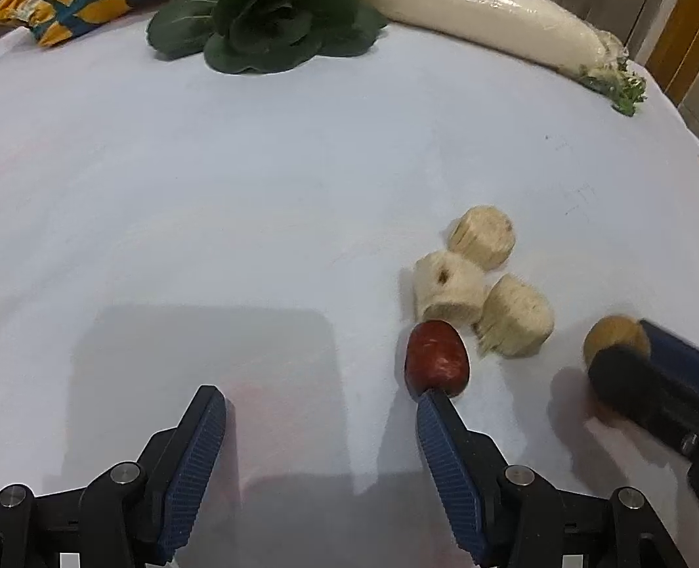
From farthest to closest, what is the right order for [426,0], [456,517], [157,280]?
[426,0]
[157,280]
[456,517]

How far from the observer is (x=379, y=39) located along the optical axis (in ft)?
0.930

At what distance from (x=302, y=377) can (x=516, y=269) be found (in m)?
0.108

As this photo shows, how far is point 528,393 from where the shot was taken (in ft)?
0.464

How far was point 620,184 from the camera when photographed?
0.771 ft

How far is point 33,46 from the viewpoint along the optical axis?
0.840 ft

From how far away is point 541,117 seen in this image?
0.259 m

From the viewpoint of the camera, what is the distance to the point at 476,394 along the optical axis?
138mm

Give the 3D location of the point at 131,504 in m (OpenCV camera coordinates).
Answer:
(-0.043, 0.044, 0.064)

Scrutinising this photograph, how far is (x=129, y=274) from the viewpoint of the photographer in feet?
0.467

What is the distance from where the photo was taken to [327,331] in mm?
143

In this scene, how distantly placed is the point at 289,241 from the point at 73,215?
104 millimetres

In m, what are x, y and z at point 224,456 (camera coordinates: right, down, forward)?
(-0.039, 0.054, 0.114)

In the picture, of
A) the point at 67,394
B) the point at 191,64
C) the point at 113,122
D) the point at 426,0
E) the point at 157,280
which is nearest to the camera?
the point at 67,394

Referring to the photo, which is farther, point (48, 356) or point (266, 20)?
point (266, 20)

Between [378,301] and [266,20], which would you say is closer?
[378,301]

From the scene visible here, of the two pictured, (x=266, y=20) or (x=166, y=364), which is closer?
(x=166, y=364)

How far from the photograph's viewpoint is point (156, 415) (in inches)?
4.57

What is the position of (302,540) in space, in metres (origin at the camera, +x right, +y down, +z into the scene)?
(-0.013, 0.077, 0.103)

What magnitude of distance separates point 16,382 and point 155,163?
0.121 metres

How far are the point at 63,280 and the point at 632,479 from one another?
0.830 feet

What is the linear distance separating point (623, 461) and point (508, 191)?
5.73 inches
